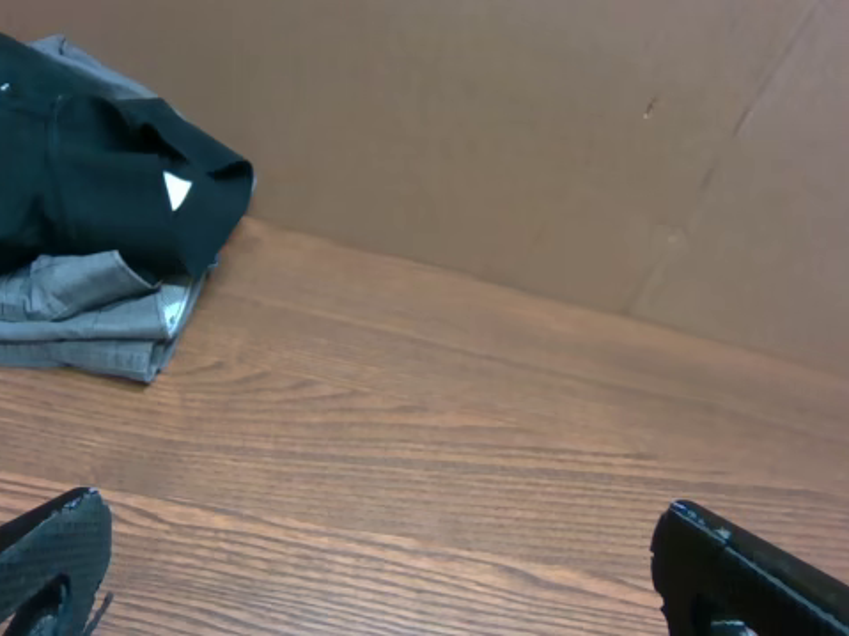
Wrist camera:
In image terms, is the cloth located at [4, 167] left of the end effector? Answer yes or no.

Yes.

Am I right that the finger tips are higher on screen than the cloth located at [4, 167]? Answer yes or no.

No.

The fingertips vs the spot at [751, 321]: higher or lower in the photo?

Lower.

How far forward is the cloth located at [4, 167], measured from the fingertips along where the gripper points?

Roughly 26.5 cm.

